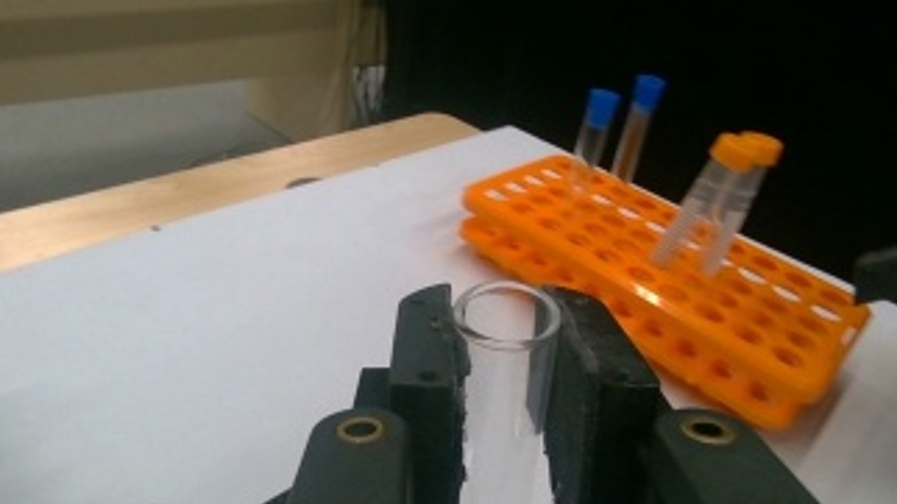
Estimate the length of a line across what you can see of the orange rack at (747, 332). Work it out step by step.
Real span ≈ 24.4 cm
Edge pixels: (486, 178), (834, 377)
Span in pixels = √((834 - 486)² + (377 - 178)²) = 401 px
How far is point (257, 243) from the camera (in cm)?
40.8
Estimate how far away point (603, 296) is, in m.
0.382
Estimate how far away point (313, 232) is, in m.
0.429
